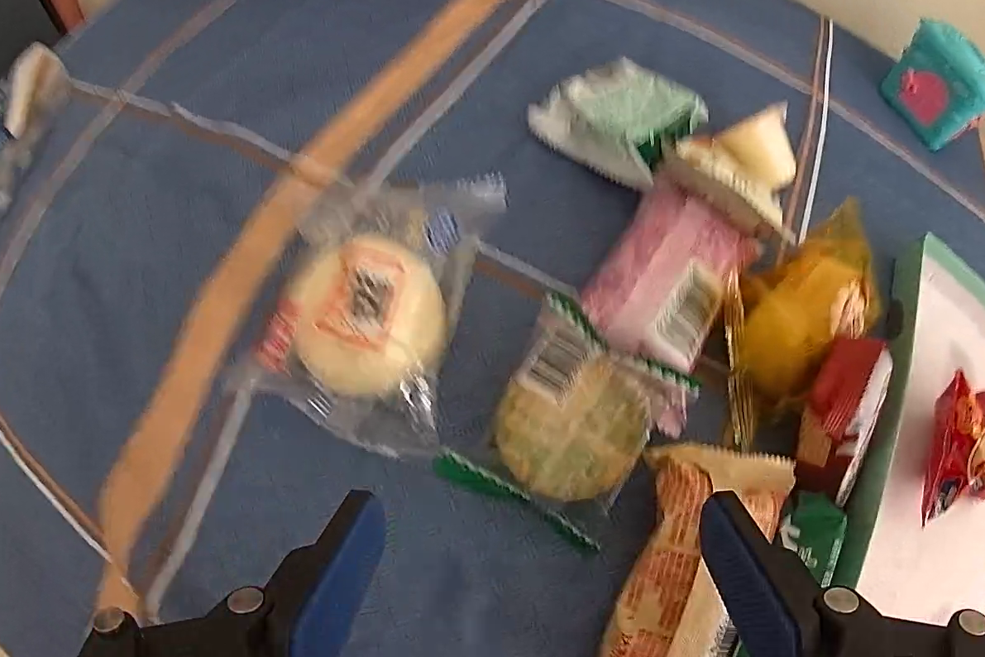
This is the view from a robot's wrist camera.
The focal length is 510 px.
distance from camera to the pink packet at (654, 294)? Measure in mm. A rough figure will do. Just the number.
190
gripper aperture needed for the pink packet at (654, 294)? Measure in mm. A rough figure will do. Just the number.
49
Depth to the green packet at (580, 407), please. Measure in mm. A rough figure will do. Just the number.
178
